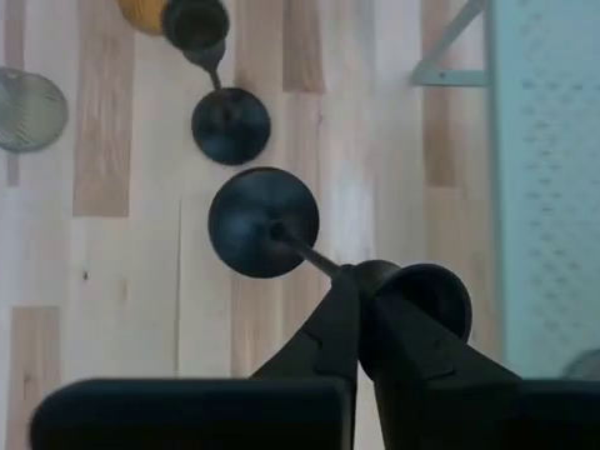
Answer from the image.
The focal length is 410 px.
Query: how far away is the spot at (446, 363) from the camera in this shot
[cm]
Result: Around 6.1 centimetres.
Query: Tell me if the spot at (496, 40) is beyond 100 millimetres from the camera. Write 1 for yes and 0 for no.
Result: 1
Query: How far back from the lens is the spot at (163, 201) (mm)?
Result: Depth: 352 millimetres.
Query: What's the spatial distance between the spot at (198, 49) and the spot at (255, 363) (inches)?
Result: roughly 9.9 inches
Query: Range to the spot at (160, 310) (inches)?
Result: The spot at (160, 310) sits about 13.6 inches away.
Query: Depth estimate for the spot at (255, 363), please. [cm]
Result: Around 34.8 centimetres.
